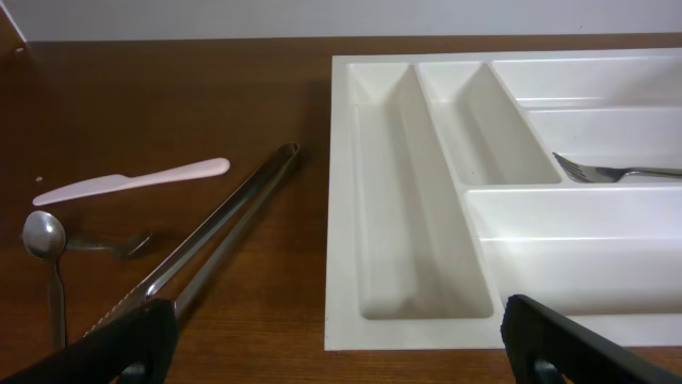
Am I to the right of the fork at 586,174, meaning I should slide left? -> no
Left or right of the gripper: the metal spoon at 44,235? -> left
